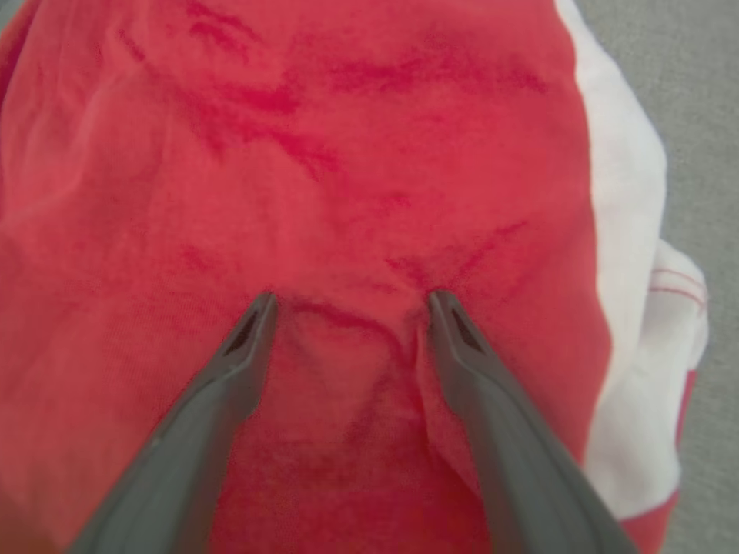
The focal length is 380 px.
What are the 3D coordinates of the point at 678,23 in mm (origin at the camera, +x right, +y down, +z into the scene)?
(115, -94, 141)

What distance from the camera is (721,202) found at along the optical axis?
117 millimetres

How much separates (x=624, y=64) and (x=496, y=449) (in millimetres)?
139

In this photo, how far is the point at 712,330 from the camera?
10.5 cm

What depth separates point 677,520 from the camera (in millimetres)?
92

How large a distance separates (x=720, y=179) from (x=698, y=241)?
0.081ft

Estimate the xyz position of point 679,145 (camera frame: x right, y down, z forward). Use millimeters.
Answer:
(99, -42, 123)

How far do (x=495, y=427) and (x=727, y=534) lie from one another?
8.0 cm

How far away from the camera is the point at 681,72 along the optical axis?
13.2 cm

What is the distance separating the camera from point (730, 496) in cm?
9.4

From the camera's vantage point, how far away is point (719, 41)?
13.9cm

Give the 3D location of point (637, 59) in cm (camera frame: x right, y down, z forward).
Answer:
(9.3, -7.6, 13.3)

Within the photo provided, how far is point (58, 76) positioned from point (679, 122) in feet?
0.694

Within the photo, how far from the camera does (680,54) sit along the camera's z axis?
13.5 cm

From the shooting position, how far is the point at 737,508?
0.093 meters

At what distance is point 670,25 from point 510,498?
0.175 m

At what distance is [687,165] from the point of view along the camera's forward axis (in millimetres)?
120
